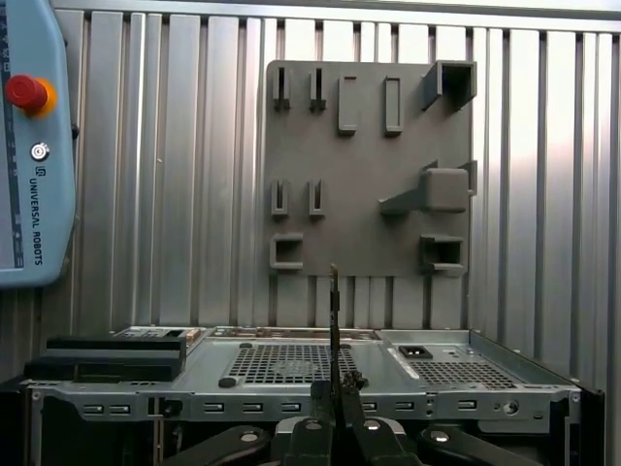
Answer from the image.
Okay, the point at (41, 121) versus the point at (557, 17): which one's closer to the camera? Of the point at (41, 121) and the point at (557, 17), the shallower in depth is the point at (41, 121).
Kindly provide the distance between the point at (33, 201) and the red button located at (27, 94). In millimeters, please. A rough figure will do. Going straight from the point at (33, 201) to the red button located at (27, 94) covers 92 mm.
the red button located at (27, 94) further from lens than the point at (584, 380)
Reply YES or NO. NO
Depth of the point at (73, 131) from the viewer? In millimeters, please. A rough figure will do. In this image, the depth of the point at (73, 131) is roughly 363 mm.
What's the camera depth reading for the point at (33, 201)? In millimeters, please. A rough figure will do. From where the picture was taken, the point at (33, 201) is about 345 mm away.
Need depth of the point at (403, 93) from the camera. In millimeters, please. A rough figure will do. In camera coordinates, the point at (403, 93) has a depth of 379 mm.
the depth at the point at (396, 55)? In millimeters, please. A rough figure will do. The camera sees the point at (396, 55) at a depth of 399 mm.
